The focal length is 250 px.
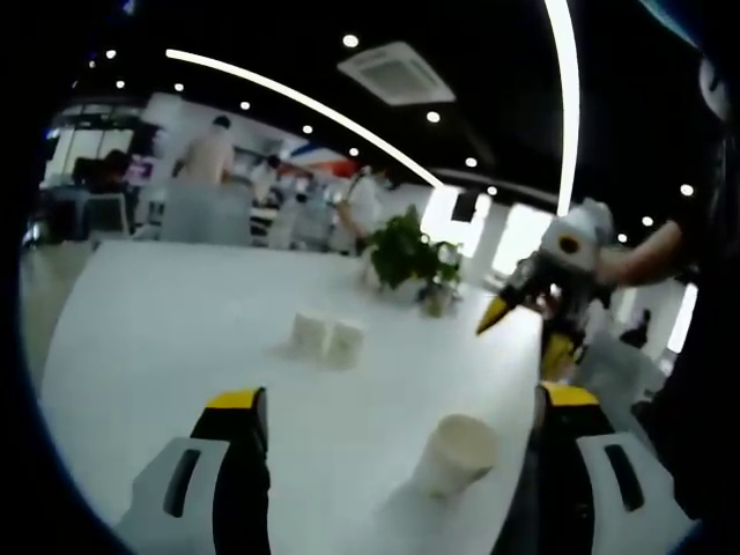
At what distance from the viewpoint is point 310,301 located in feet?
2.157

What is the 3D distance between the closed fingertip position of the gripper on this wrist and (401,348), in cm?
46.1

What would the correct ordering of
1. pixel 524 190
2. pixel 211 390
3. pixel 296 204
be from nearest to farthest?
1. pixel 211 390
2. pixel 296 204
3. pixel 524 190

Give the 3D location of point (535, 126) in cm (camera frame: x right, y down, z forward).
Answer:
(178.3, -198.6, 225.7)

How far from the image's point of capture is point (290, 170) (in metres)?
4.449

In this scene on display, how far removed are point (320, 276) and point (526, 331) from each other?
1013mm

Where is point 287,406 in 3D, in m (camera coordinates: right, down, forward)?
(-0.146, 0.166, 0.283)

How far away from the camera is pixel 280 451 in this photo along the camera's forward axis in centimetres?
21.0

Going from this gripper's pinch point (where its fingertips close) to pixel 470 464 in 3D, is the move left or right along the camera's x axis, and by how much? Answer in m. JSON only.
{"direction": "right", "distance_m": 0.067}

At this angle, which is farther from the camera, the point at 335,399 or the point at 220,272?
the point at 220,272

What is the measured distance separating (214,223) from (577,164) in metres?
4.091

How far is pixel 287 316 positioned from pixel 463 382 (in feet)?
1.389

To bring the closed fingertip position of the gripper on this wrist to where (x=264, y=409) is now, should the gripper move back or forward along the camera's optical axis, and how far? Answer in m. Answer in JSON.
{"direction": "back", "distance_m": 0.031}

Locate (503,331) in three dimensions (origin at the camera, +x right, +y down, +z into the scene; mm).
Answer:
(476, 206, 992)

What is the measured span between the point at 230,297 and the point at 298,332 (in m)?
0.261

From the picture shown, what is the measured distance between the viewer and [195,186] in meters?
0.718

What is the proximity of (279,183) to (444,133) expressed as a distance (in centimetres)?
329.2

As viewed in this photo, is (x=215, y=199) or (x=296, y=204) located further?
(x=296, y=204)

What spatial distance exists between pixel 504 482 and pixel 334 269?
3.311ft

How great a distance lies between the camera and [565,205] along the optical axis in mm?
3356

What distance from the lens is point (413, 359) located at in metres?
0.539

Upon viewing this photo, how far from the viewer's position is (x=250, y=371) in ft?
1.030

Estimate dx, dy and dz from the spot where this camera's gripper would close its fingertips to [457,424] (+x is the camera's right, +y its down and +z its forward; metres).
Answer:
(0.066, 0.093, 0.092)

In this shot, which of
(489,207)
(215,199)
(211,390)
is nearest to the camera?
(211,390)

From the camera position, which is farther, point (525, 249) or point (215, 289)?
point (525, 249)

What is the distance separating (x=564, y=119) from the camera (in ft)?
4.661

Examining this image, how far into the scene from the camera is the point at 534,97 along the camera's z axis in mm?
1733
